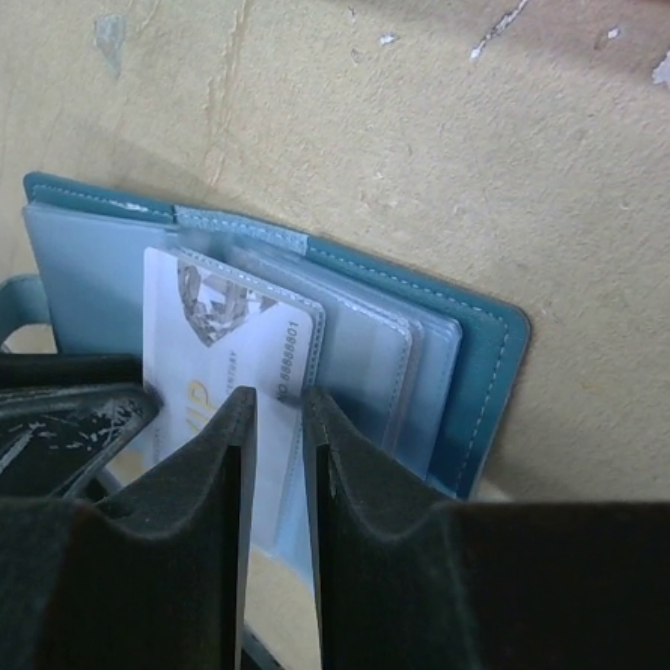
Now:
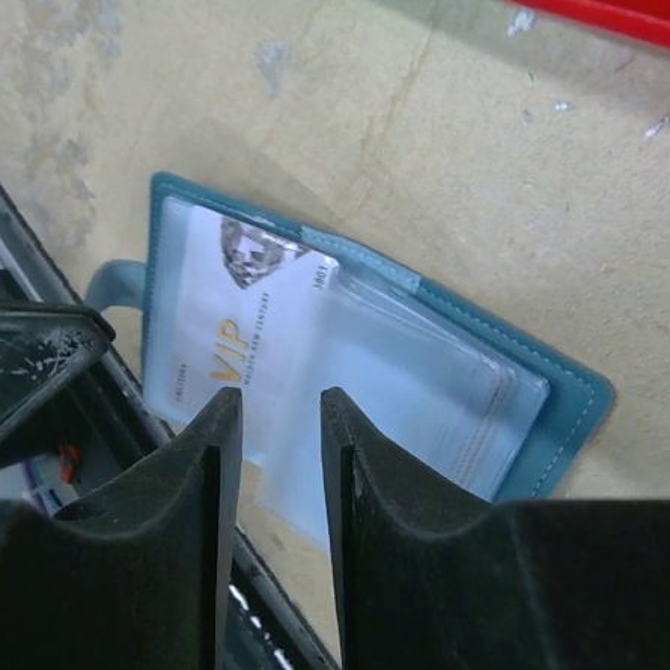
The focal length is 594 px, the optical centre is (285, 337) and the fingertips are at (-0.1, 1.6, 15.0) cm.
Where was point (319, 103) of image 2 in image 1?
[161, 76]
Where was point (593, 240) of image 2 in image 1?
[441, 180]
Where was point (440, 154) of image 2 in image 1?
[281, 111]
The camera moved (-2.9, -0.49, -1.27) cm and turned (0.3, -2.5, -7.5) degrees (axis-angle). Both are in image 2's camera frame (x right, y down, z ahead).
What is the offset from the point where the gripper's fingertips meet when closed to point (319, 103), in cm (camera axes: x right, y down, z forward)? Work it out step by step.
In image 1: (161, 76)
Lens distortion: small
Corrected for the turn = (161, 76) rotated by (-0.3, 2.5, 7.5) degrees = (222, 69)
Shift in x = 222 - 319 = -97 px
Pixels from centre = 222 - 285 = -63 px
Depth = (focal length × move right - pixels from centre × move ahead) / shift = (594 × (-2.9) - (-63) × (-1.27)) / (-97) = (-1722.6 - 80.01) / (-97) = -1802.61 / (-97) = 18.6 cm
Right of the camera = (x - centre x) × depth / focal length = (319 - 285) × 18.6 / 594 = 1.1 cm
Down from the camera = (y - centre y) × depth / focal length = (103 - 337) × 18.6 / 594 = -7.3 cm
Offset = (right, down, depth) - fingertips = (1.1, -7.3, 18.6) - (-0.1, 1.6, 15.0) = (1.2, -8.9, 3.6) cm
Between the fingers? no
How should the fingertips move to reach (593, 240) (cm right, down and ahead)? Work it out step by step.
In image 1: (441, 180)
Lens distortion: small
Corrected for the turn = (441, 180) rotated by (-0.3, 2.5, 7.5) degrees = (488, 205)
Shift in x = 488 - 593 = -105 px
Pixels from centre = 488 - 285 = 203 px
Depth = (focal length × move right - pixels from centre × move ahead) / shift = (594 × (-2.9) - 203 × (-1.27)) / (-105) = (-1722.6 - (-257.81)) / (-105) = -1464.79 / (-105) = 14.0 cm
Right of the camera = (x - centre x) × depth / focal length = (593 - 285) × 14.0 / 594 = 7.3 cm
Down from the camera = (y - centre y) × depth / focal length = (240 - 337) × 14.0 / 594 = -2.3 cm
Offset = (right, down, depth) - fingertips = (7.3, -2.3, 14.0) - (-0.1, 1.6, 15.0) = (7.4, -3.9, -1.0) cm
Between the fingers? no
